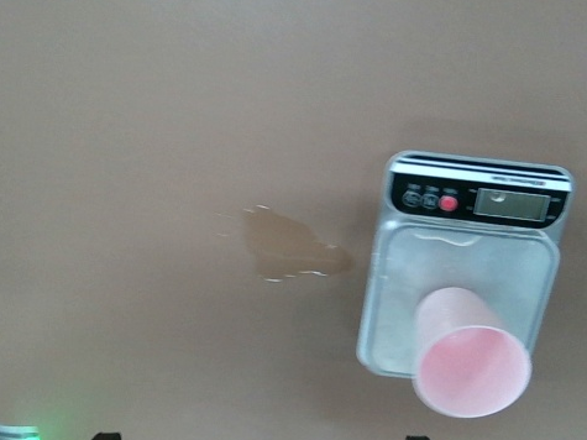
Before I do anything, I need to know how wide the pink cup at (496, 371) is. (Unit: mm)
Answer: 71 millimetres
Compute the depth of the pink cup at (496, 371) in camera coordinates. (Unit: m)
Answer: Close to 0.339 metres.
